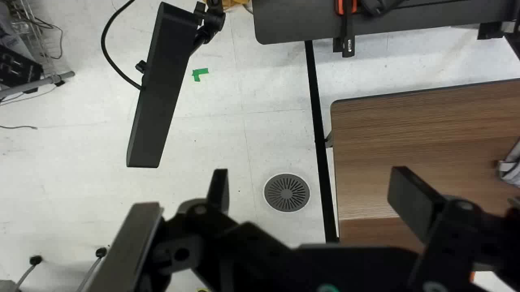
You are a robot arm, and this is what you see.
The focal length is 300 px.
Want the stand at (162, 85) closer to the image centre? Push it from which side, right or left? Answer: left
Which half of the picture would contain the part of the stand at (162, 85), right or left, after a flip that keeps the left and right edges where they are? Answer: left
